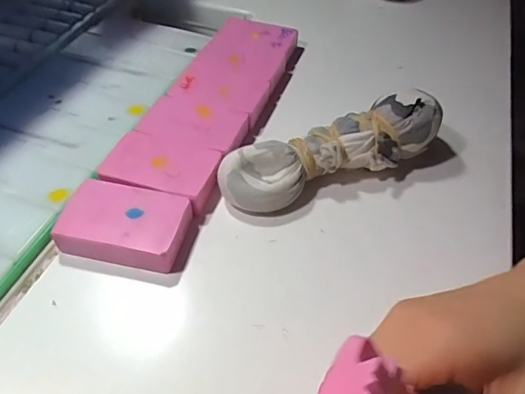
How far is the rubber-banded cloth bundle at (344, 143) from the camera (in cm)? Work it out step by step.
Opposite edges: (219, 191), (443, 112)
True size: about 15.6 cm
Size in the image = sqrt((443 - 219)^2 + (191 - 112)^2) = 238 px
Focal length: about 460 px
Distance = focal length * true size / size in the image = 460 * 15.6 / 238 = 30.2 cm
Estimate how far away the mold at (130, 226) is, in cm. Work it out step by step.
Opposite edges: (60, 213), (184, 238)
True size: about 7.5 cm
Size in the image = sqrt((184 - 60)^2 + (238 - 213)^2) = 126 px
Distance = focal length * true size / size in the image = 460 * 7.5 / 126 = 27.4 cm
